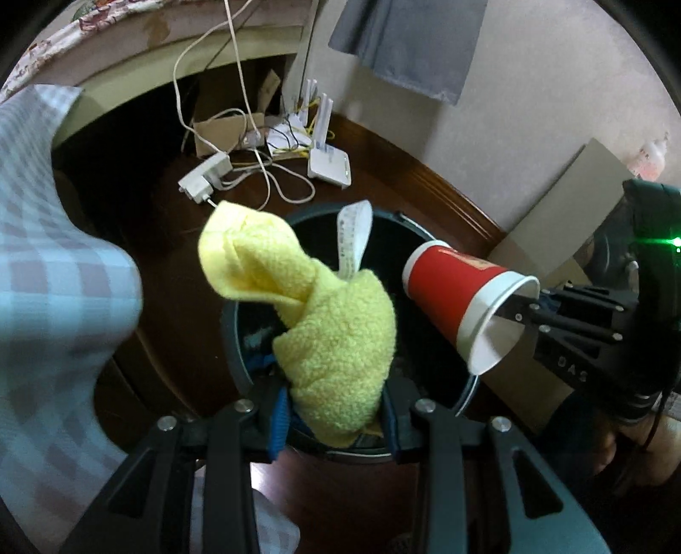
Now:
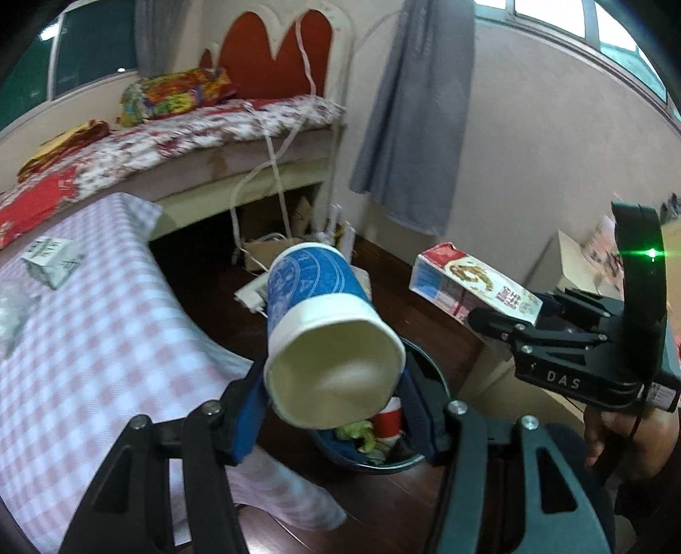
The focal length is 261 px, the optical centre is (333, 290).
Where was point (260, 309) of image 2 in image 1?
[206, 197]
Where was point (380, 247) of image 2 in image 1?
[365, 128]
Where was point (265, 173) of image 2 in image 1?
[221, 38]
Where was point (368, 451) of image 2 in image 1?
hidden
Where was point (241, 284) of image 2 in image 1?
[187, 171]
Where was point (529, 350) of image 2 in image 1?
on the gripper
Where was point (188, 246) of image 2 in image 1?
[134, 143]
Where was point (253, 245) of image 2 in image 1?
[204, 124]
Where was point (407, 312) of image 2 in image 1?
[397, 204]
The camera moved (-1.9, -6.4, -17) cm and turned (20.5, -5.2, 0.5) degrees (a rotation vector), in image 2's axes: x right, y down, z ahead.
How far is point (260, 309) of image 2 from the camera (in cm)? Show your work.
Match in image 1: (206, 197)
Lens distortion: too large to triangulate
Depth by eye: about 72.8 cm
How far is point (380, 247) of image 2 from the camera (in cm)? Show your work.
Match in image 1: (365, 128)
Lens distortion: too large to triangulate
Depth by eye: about 94.8 cm
